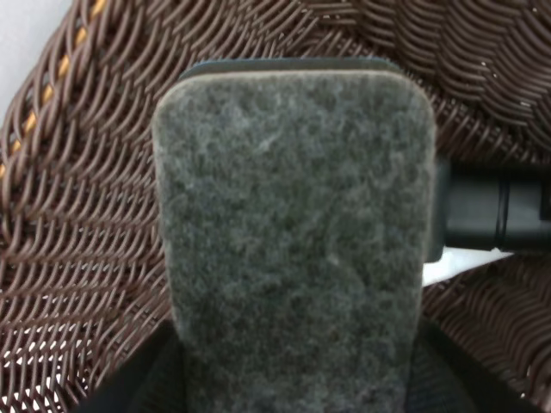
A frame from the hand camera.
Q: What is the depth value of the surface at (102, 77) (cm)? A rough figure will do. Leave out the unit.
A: 17
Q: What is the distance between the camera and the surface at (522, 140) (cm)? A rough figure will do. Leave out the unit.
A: 19
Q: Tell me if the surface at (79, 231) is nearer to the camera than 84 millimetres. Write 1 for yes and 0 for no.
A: 0
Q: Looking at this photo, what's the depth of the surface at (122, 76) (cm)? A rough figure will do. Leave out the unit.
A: 18
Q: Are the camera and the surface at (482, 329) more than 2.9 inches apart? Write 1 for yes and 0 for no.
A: 1
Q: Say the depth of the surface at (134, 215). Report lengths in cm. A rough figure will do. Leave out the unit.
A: 22
